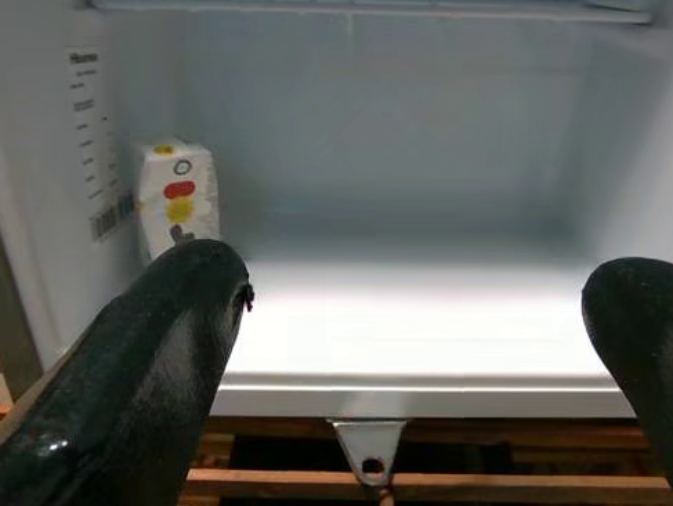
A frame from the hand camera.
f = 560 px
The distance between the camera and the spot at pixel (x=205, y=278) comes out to 8.7 centimeters.
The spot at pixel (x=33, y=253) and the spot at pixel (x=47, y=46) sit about 10.8 centimeters from each other.
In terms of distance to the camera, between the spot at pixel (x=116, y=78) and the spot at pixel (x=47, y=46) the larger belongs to the spot at pixel (x=116, y=78).
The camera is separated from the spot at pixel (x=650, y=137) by 32.3 centimeters.
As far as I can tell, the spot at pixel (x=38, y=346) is 31.4 centimeters from the camera.
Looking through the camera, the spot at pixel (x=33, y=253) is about 29.7 centimeters away.
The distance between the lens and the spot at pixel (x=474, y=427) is 33.3 centimeters.
